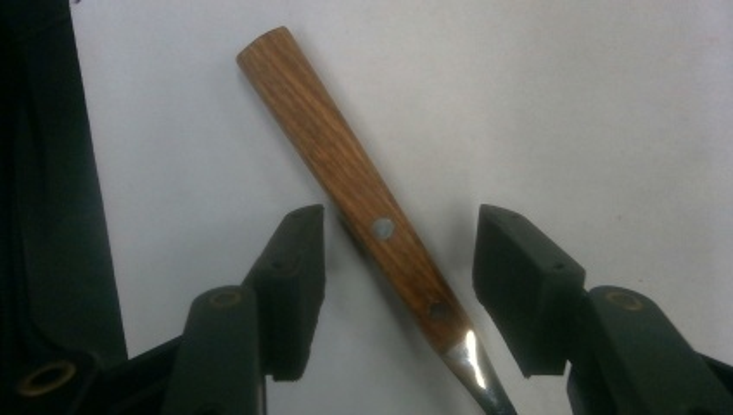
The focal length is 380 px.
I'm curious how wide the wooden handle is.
Approximately 14 millimeters.
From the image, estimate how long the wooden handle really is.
Approximately 98 millimeters.
